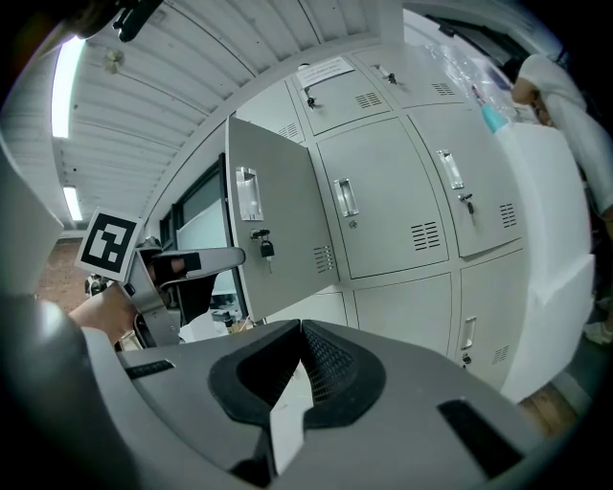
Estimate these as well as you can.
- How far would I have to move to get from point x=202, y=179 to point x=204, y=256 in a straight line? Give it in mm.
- 2493 millimetres
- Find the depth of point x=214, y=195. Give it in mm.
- 1769 millimetres
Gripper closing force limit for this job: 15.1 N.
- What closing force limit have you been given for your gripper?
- My gripper's closing force limit is 15.1 N.
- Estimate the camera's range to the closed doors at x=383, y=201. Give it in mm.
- 330 millimetres
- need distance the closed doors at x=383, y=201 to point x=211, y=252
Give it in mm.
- 379 millimetres
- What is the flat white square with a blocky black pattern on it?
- It is a printed fiducial marker, like an ArUco tag.
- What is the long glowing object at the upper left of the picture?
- A ceiling light
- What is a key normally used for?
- Locking and unlocking things
